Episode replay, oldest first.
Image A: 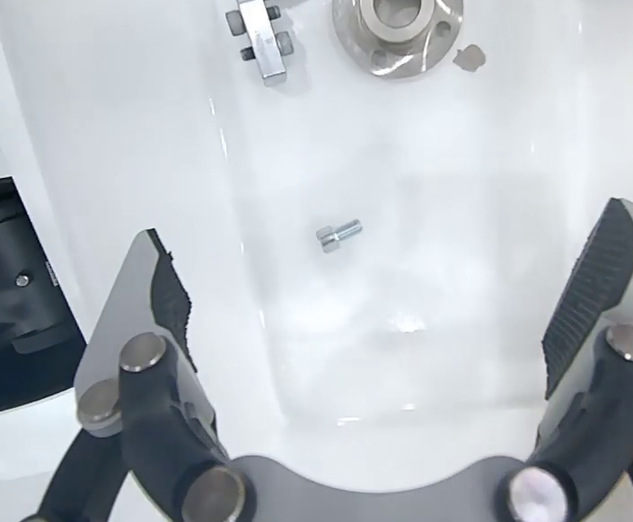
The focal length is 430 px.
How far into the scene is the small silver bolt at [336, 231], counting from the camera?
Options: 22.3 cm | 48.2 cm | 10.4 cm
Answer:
22.3 cm
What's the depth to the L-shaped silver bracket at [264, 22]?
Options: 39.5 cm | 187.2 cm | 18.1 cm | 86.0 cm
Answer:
18.1 cm
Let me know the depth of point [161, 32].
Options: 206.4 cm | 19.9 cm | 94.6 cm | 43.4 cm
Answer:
19.9 cm
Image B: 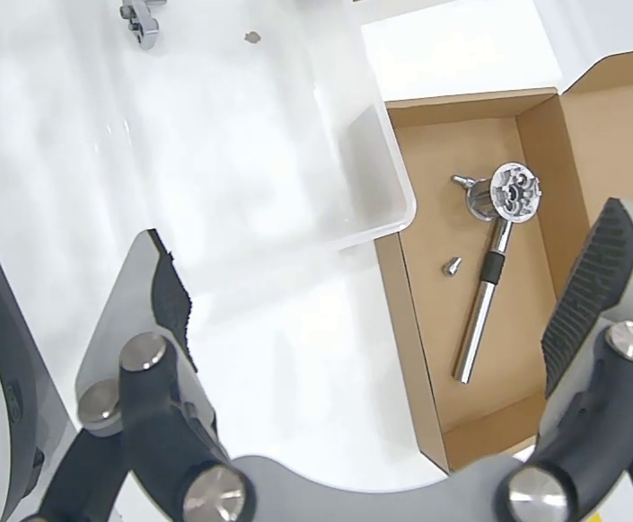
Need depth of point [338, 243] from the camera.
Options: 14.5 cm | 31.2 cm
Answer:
31.2 cm
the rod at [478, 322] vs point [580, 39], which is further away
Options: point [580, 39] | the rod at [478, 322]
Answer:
point [580, 39]
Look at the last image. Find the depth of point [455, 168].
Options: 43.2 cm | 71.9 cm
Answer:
43.2 cm
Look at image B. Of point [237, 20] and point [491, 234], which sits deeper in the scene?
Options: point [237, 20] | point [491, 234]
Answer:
point [491, 234]
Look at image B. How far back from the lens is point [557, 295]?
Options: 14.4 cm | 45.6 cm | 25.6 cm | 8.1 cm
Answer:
45.6 cm
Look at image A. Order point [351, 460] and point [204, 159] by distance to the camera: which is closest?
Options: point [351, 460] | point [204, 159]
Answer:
point [204, 159]
